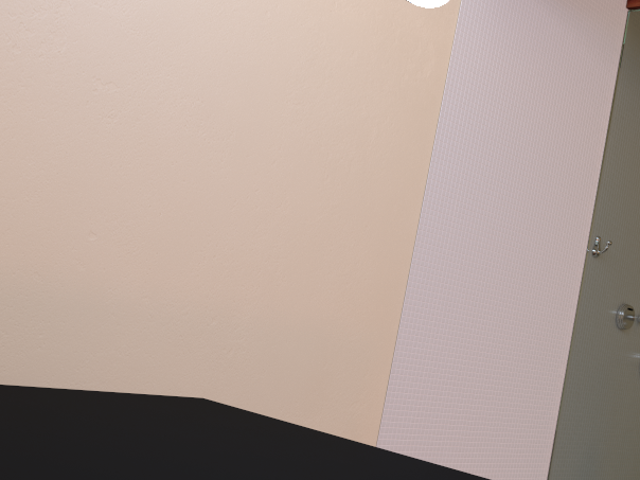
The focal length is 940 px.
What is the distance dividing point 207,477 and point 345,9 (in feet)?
5.88

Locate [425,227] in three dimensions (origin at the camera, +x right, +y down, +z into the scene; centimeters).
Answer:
(32, -4, 291)

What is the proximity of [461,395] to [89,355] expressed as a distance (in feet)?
4.84

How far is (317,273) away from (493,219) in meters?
0.86

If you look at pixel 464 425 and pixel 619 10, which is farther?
pixel 619 10

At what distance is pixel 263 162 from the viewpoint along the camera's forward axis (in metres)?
2.40

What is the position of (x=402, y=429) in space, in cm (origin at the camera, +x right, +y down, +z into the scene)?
(25, 59, 292)

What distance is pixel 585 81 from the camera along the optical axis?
11.7 ft

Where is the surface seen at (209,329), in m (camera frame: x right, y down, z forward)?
(-0.27, 0.22, 2.31)

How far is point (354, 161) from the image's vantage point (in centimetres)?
266

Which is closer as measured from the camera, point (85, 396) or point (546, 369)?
point (85, 396)

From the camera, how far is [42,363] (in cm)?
198

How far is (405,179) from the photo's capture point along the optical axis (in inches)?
111

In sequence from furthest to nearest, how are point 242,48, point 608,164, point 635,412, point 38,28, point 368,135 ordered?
point 608,164
point 635,412
point 368,135
point 242,48
point 38,28

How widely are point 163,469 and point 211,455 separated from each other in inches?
6.4

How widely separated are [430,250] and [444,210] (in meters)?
0.14

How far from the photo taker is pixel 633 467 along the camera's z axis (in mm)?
3400

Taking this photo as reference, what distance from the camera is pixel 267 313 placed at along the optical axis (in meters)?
2.45

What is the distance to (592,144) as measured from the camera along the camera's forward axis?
3.65 meters

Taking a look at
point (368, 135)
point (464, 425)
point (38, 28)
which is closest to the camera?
point (38, 28)

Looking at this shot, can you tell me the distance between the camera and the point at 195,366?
7.51ft

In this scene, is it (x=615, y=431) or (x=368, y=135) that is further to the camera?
(x=615, y=431)

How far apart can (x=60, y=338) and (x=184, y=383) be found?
376 mm
